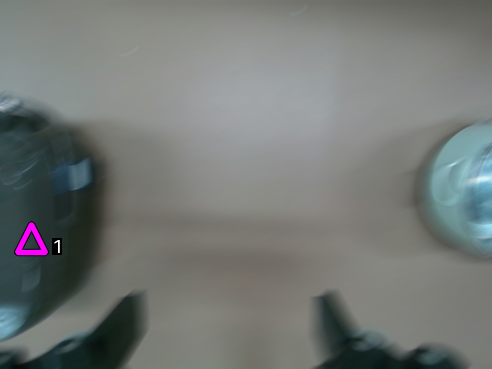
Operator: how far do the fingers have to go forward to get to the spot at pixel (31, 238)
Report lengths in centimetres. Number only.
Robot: 26.9
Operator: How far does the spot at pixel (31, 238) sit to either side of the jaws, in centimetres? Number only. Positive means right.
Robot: -31.1
